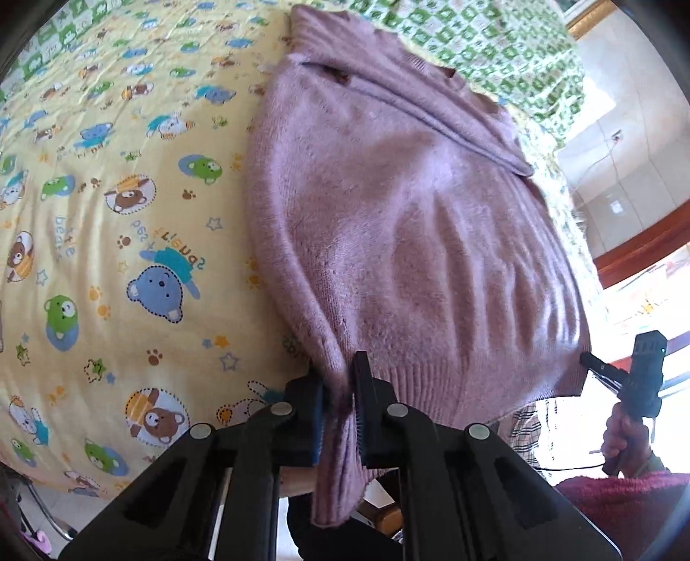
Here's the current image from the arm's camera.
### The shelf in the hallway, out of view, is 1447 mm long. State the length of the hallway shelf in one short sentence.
The hallway shelf is 1447 mm long.

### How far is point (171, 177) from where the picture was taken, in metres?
0.12

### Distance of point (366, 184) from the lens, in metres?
0.18

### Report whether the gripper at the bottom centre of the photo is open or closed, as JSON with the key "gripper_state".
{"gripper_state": "closed"}

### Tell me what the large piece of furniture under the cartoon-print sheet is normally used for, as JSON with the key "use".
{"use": "sleeping"}

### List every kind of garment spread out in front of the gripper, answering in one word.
Sweater

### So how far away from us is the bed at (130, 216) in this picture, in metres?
0.10

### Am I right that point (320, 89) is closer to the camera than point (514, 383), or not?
no

